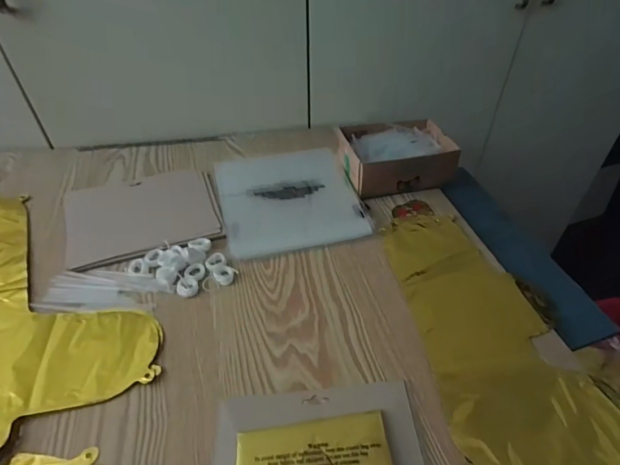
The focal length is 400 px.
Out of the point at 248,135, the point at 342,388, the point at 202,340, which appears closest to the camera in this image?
the point at 342,388

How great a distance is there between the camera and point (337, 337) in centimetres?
47.9

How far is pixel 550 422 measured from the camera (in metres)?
0.388

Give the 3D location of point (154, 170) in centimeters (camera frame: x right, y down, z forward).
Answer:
(-26.5, -10.7, 73.4)

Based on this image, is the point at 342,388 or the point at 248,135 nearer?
the point at 342,388

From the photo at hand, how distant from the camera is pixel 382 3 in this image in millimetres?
918

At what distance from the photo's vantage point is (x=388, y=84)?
1013 millimetres

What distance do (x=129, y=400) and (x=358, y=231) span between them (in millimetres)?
350

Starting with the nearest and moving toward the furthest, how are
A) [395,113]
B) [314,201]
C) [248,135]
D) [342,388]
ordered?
1. [342,388]
2. [314,201]
3. [248,135]
4. [395,113]

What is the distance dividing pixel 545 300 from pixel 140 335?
0.531 metres

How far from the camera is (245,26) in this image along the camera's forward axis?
701 millimetres

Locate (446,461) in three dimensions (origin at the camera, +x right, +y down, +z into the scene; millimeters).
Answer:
(132, 220, 373)

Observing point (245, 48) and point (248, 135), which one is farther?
point (248, 135)

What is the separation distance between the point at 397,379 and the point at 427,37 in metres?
0.810

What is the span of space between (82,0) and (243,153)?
1.044ft

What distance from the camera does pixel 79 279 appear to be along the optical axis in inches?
21.63

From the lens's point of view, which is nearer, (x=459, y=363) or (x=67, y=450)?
(x=67, y=450)

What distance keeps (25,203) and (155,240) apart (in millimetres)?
213

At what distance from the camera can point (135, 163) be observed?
750mm

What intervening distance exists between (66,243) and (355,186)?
426 millimetres

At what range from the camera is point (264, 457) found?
37.5 centimetres

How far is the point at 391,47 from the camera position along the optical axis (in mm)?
962

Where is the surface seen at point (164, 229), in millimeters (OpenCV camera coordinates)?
(-214, -5, 635)
